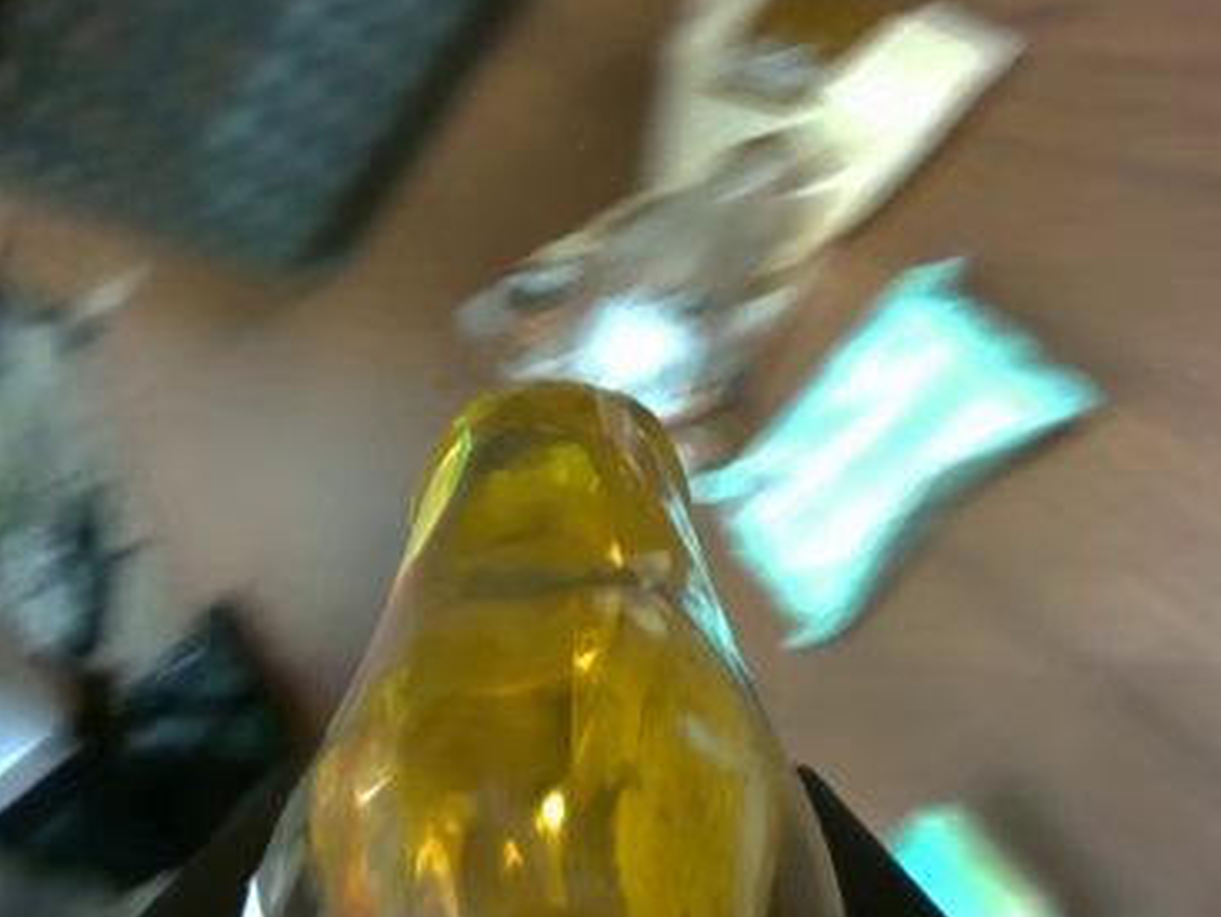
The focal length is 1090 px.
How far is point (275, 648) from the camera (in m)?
0.624
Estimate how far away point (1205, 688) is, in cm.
31.4
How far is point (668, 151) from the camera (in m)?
0.493
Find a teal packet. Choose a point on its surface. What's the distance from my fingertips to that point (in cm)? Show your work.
Where the fingertips would meet: at (571, 821), depth ≈ 9.5 cm
Teal packet: at (935, 395), depth ≈ 36.9 cm
Ahead = object depth − fingertip depth = 36.9 − 9.5 = 27.4 cm
Right of the fingertips ≈ 12.4 cm
Down from the fingertips ≈ -4.5 cm
Straight-line distance = √(ahead² + right² + down²) = √(27.4² + 12.4² + (-4.5)²) = 30.4 cm
